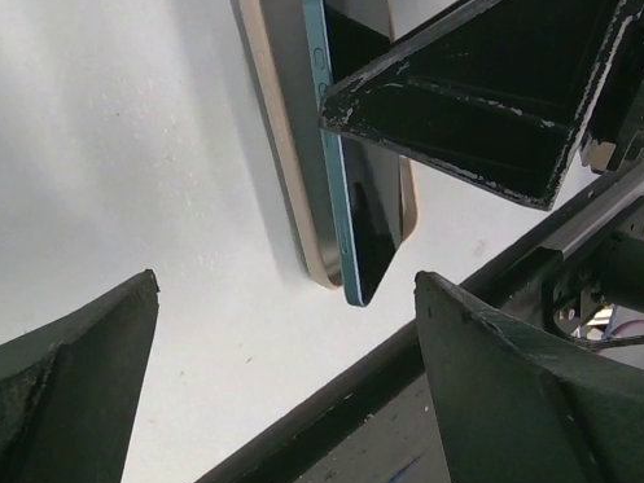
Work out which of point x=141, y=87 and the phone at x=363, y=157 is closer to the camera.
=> point x=141, y=87
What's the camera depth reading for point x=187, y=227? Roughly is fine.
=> approximately 0.20 meters
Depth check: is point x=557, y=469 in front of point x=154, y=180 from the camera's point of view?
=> yes
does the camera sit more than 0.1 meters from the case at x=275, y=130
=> yes
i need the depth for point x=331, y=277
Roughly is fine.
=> approximately 0.25 meters
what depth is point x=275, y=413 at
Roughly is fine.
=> approximately 0.26 meters
